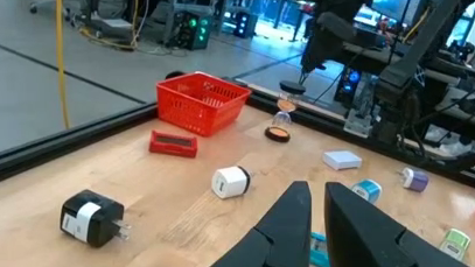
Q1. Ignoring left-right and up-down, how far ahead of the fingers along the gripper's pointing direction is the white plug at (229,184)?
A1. 28.7 cm

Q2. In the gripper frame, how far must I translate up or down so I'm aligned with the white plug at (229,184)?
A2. down: 15.1 cm

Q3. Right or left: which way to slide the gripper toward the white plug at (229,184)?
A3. left

